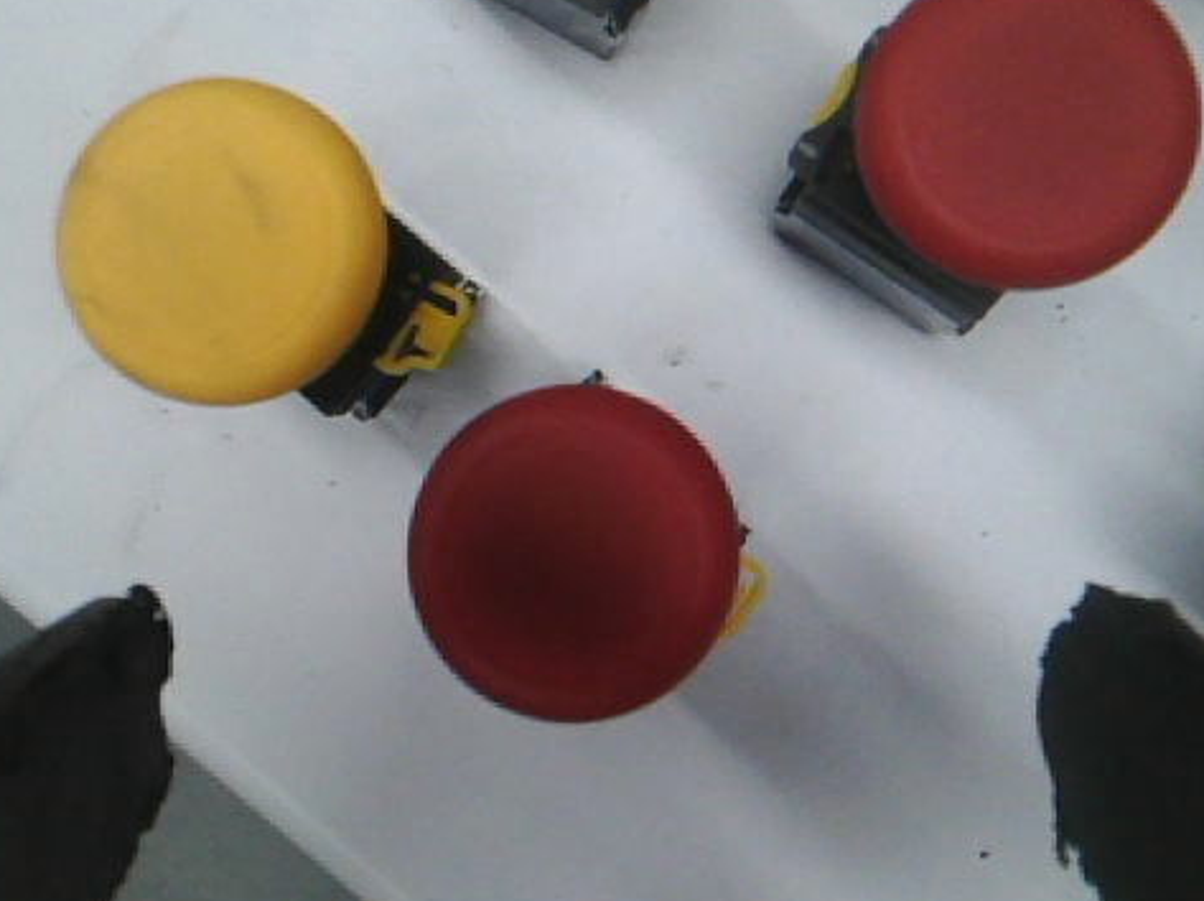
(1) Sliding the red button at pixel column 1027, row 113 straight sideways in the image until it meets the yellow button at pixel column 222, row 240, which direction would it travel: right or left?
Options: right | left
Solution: left
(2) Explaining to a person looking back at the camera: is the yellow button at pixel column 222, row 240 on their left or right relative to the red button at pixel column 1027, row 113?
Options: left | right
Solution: right
